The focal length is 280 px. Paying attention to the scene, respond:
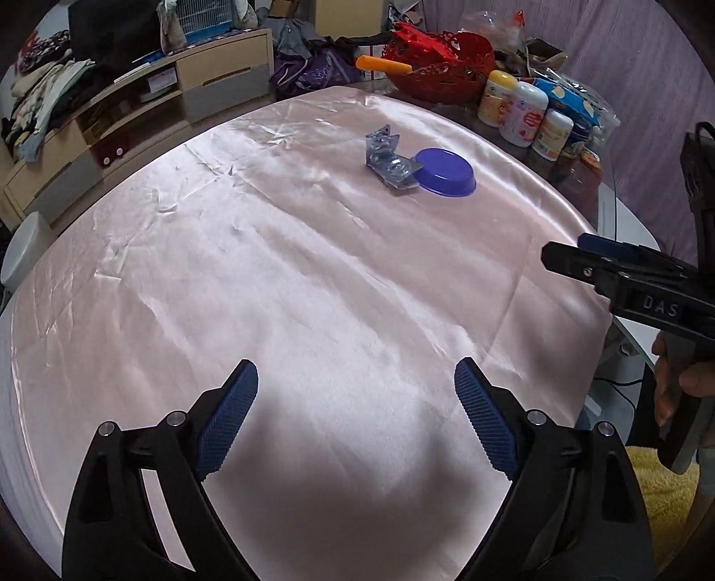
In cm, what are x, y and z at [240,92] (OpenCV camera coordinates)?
(-58.3, -96.9, 102.0)

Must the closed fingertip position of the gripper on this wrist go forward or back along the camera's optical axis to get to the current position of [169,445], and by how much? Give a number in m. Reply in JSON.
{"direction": "back", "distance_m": 0.075}

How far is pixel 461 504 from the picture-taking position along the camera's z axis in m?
0.114

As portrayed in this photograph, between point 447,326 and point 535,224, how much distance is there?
166mm

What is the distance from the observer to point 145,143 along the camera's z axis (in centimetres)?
89.1

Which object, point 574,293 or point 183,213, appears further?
point 183,213

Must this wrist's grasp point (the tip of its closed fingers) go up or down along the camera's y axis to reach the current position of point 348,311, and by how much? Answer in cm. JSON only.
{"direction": "up", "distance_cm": 2.0}

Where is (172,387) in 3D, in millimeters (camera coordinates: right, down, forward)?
(-119, 64, 139)

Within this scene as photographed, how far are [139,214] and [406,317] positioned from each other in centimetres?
28.5

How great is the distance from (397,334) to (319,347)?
4.9 centimetres

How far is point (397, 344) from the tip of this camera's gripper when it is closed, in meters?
0.044

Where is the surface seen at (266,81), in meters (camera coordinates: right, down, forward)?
(-0.469, -1.060, 1.059)

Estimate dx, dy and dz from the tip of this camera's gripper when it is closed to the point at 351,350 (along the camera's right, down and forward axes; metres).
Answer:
(-0.004, 0.003, 0.032)

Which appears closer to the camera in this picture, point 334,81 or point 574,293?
point 574,293

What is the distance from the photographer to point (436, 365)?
6.32 inches

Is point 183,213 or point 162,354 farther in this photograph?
point 183,213

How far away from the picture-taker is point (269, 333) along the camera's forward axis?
0.165 m

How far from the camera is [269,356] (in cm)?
15.7

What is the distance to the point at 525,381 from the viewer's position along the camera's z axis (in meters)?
0.155

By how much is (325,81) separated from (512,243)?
139.0 centimetres

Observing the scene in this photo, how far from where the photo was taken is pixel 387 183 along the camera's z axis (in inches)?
9.72

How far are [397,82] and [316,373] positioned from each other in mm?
464

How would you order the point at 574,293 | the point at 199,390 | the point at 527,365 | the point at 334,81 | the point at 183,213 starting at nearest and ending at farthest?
1. the point at 199,390
2. the point at 527,365
3. the point at 574,293
4. the point at 183,213
5. the point at 334,81

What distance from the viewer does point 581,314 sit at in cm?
18.4

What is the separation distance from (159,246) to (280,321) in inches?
5.60

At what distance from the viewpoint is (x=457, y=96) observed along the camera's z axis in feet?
1.182

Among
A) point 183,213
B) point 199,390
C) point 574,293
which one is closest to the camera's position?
point 199,390
